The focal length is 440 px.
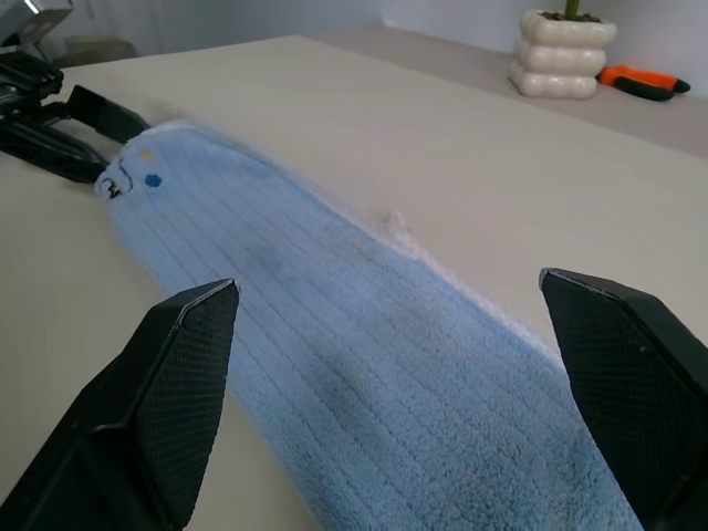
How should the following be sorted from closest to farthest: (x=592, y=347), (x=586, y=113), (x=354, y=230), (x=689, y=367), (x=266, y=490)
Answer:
1. (x=689, y=367)
2. (x=592, y=347)
3. (x=266, y=490)
4. (x=354, y=230)
5. (x=586, y=113)

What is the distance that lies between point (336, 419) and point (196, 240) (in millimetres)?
133

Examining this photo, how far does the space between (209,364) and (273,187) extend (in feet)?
0.714

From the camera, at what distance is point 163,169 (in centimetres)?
28.0

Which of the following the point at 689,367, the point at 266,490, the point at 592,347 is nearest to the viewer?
the point at 689,367

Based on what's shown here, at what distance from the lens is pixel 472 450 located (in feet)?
0.483

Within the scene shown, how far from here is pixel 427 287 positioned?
217 millimetres

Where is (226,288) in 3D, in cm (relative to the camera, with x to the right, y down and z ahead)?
(-2.7, 0.5, 9.6)

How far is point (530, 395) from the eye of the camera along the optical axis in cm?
16.5

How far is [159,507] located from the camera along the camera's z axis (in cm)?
6.3

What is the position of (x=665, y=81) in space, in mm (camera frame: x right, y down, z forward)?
(375, -217, 510)

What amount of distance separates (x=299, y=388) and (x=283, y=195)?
148mm

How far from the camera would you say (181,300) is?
0.265 ft

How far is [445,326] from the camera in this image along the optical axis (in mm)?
193

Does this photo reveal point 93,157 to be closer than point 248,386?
No

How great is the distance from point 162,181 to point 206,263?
8.8 centimetres

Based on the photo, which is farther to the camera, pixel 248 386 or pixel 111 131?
pixel 111 131

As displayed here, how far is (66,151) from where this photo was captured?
0.278 metres

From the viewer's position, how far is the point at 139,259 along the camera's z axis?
238 mm

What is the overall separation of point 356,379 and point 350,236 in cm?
10.3

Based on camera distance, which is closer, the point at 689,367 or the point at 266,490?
the point at 689,367

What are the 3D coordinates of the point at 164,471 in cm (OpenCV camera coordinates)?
(-2.6, 3.0, 6.3)

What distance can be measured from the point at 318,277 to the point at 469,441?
0.337 feet
